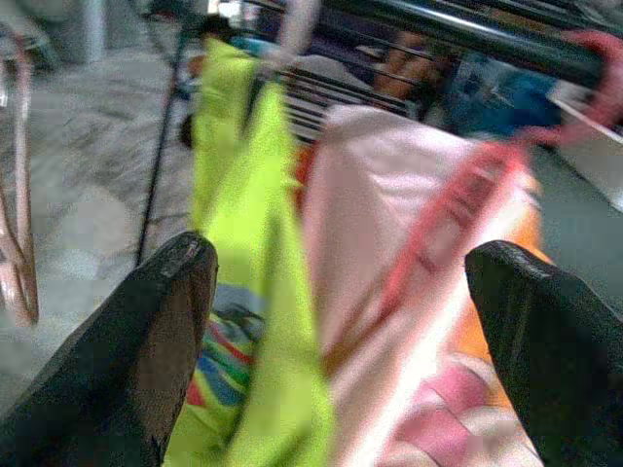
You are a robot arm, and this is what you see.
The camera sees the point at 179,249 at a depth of 9 centimeters.
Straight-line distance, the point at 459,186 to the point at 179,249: 22 centimeters.
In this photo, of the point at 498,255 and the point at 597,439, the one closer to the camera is the point at 597,439.
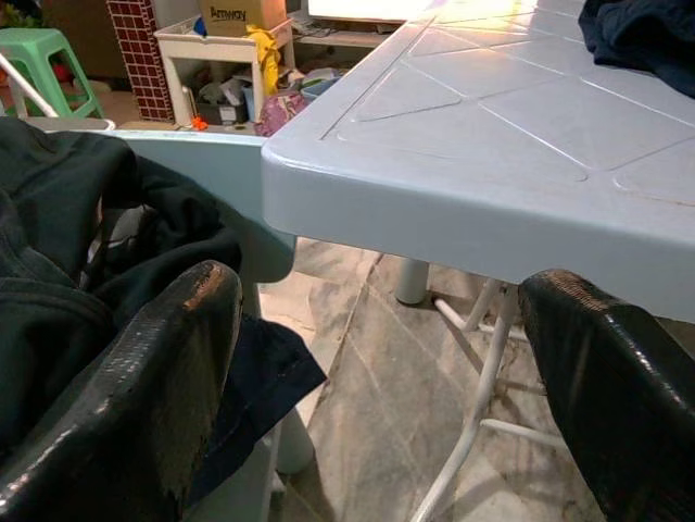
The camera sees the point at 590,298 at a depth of 8 centimeters.
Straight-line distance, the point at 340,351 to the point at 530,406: 43 centimeters.
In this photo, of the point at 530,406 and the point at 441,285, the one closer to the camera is the point at 530,406.
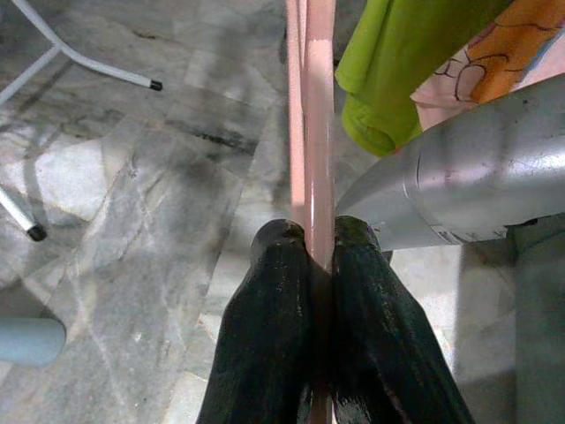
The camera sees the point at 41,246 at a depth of 78 centimeters.
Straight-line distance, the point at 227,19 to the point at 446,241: 109 centimeters.
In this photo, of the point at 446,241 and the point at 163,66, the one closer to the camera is the point at 446,241.
